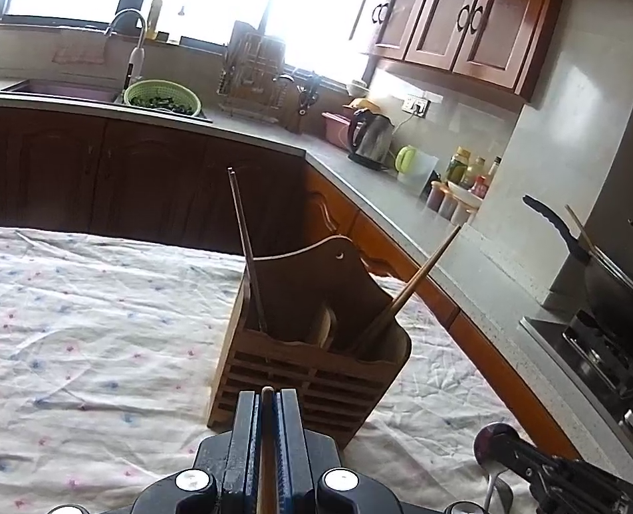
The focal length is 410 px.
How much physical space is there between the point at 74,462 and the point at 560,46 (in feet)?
4.41

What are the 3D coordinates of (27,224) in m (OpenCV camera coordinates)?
(-1.028, -0.142, 1.214)

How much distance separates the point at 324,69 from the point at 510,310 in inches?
69.07

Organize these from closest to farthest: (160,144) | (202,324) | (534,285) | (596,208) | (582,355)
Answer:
(202,324) < (582,355) < (596,208) < (534,285) < (160,144)

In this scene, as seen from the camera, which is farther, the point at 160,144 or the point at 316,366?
the point at 160,144

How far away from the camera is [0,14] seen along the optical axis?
1277 millimetres

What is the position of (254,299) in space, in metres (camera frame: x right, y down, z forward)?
(-0.048, 0.033, 0.320)

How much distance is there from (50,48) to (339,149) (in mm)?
1389

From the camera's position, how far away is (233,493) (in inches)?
2.84

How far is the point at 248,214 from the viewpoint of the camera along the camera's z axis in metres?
1.51

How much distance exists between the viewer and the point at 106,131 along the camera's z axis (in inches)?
46.45

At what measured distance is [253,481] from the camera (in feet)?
0.25

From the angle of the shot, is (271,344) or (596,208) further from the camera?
(596,208)

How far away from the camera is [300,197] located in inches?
57.97

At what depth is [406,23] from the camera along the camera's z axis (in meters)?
1.47

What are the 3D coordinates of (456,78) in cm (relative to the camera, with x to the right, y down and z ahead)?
(50.4, -63.0, 129.4)

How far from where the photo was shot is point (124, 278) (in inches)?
19.11

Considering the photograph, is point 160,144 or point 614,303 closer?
point 614,303

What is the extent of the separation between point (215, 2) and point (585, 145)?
1.74 meters

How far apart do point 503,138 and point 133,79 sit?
1.45m

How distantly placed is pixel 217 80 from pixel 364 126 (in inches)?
27.96

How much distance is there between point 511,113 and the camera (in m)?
1.33

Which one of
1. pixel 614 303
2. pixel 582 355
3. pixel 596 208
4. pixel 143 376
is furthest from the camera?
pixel 596 208
